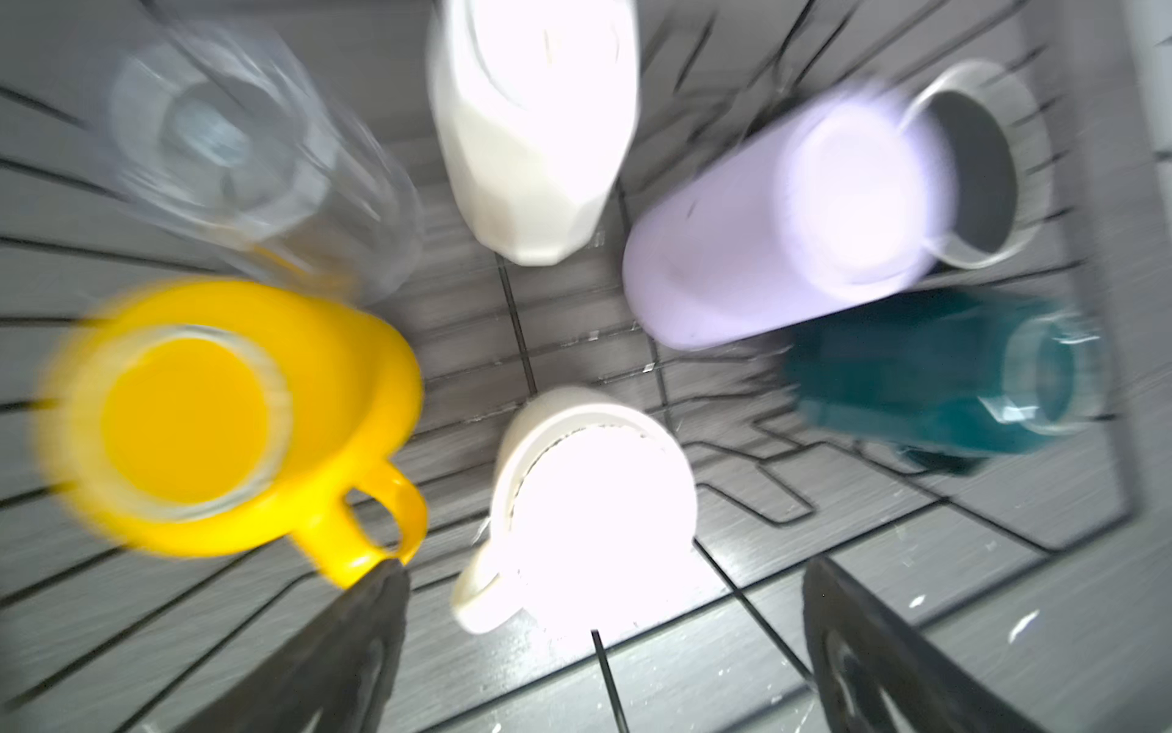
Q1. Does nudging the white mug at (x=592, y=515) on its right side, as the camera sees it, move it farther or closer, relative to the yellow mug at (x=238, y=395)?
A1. closer

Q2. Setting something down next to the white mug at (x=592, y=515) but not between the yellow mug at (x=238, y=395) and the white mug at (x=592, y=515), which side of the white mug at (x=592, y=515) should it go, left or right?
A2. right

